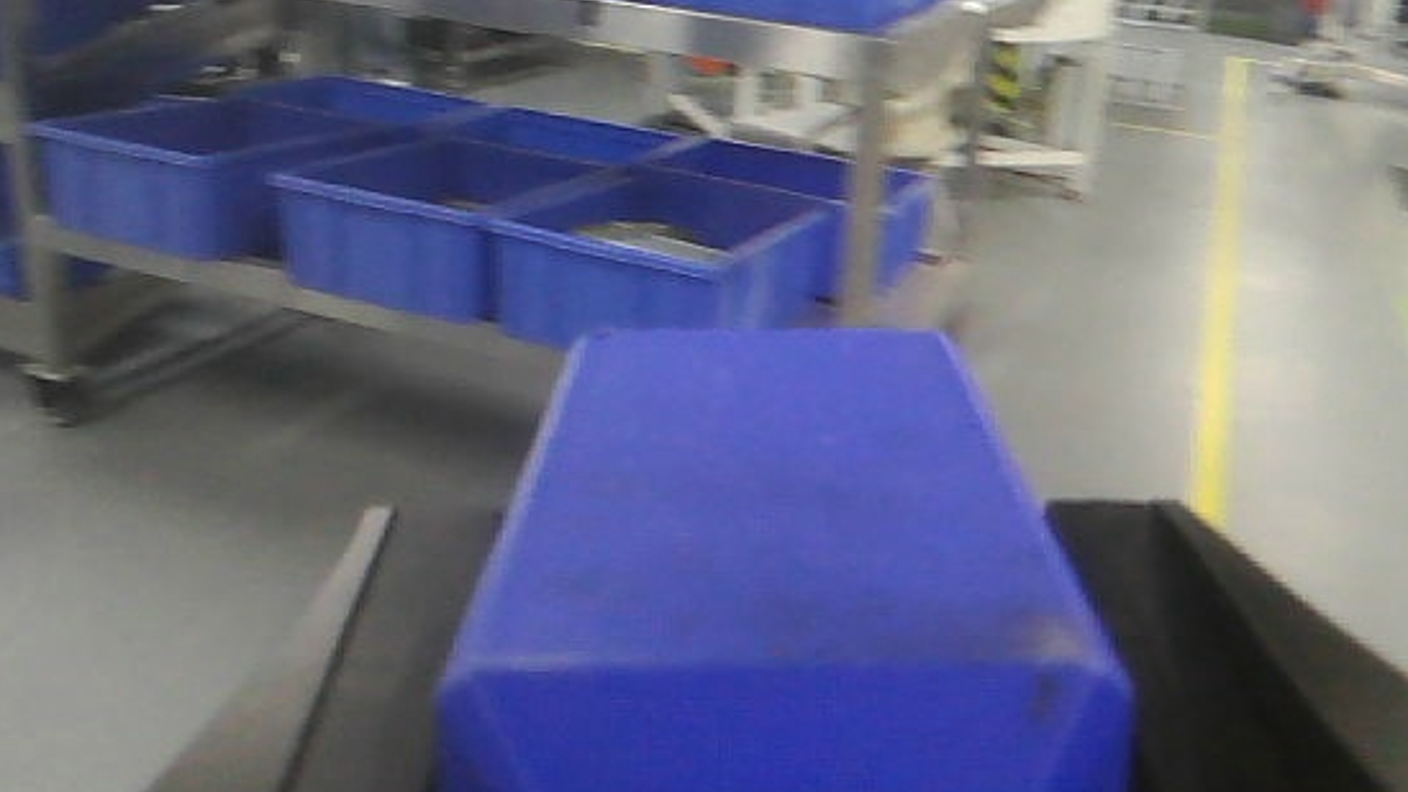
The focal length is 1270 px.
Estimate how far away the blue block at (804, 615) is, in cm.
8.3
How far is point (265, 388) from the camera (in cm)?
248.9
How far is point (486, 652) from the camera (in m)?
0.078
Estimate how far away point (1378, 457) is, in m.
2.685
